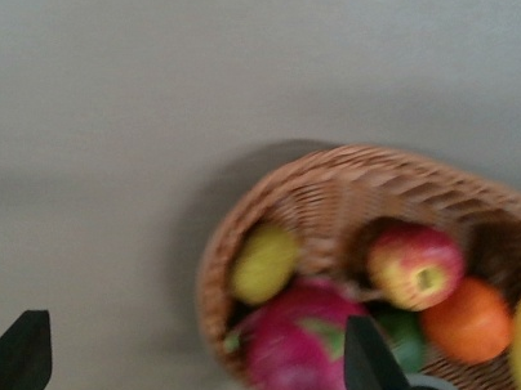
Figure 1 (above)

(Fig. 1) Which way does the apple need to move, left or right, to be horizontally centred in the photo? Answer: left
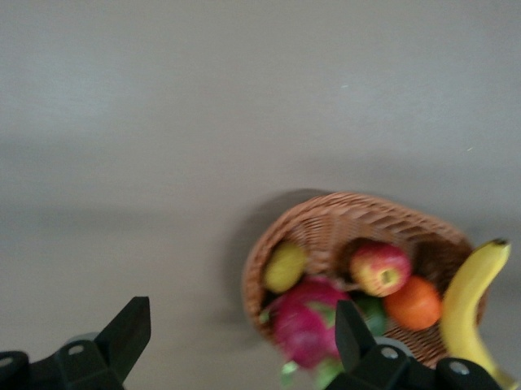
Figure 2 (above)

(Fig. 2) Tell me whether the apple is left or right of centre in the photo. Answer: right
